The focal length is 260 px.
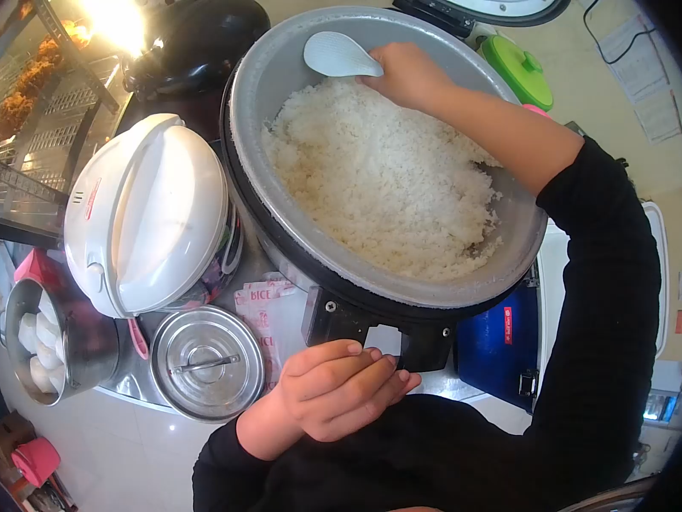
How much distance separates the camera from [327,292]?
183 millimetres

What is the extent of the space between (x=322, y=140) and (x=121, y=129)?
374 mm

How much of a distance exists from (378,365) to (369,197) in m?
0.262

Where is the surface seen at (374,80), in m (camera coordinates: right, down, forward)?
(0.044, -0.206, 0.261)

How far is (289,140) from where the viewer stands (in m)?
0.312

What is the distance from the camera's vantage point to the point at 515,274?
20.8cm

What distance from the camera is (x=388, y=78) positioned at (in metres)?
0.236

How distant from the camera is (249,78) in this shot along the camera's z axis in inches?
7.04

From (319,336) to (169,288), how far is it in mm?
181

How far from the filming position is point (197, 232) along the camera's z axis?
24.3 centimetres

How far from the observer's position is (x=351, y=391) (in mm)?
152

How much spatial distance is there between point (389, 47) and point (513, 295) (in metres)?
0.387

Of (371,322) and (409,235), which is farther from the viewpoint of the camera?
(409,235)

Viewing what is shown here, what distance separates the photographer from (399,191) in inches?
15.10

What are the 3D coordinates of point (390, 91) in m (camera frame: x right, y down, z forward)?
(0.058, -0.179, 0.245)

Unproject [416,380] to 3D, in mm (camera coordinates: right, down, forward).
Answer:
(60, 96, 183)

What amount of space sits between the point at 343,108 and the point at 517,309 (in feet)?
1.302

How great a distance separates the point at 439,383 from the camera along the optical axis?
0.502 meters

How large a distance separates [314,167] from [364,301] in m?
0.213

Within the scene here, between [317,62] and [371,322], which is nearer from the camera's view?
[371,322]
